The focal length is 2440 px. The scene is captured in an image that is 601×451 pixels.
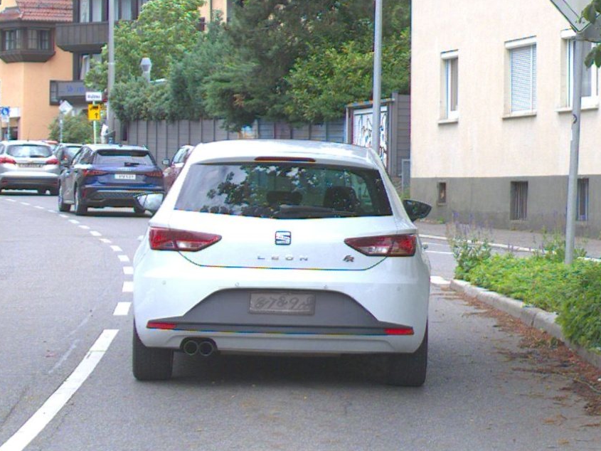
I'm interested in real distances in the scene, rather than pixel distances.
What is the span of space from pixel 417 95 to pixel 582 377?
38489 mm

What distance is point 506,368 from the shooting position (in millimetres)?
15925

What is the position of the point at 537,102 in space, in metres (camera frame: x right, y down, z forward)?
(4.40, -2.26, 45.18)

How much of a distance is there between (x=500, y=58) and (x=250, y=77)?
51.1 feet

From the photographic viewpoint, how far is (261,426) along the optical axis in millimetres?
12141

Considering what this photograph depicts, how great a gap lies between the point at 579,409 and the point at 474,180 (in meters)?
35.0

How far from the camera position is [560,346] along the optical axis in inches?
677

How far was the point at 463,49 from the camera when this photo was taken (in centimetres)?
4918

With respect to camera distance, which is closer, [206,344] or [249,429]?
[249,429]

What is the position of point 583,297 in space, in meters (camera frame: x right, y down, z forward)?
(2.30, 0.59, 19.76)

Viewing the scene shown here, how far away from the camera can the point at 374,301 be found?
13316 mm

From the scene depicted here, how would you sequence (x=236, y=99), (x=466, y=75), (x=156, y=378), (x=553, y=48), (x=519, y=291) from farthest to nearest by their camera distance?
(x=236, y=99)
(x=466, y=75)
(x=553, y=48)
(x=519, y=291)
(x=156, y=378)

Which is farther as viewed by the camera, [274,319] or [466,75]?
[466,75]

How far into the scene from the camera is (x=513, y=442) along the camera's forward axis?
11.9 meters

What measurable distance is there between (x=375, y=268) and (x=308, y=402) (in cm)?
81

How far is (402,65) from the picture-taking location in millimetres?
56855

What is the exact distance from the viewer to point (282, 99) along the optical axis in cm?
5940

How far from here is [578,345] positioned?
56.4ft

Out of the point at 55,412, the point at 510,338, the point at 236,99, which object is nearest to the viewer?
the point at 55,412

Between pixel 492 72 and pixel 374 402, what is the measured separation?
34144 millimetres

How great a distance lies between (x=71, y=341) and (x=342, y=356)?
426 centimetres

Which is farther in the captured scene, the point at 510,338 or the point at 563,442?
the point at 510,338

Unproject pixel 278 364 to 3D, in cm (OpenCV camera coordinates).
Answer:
(-12, 76, 1352)
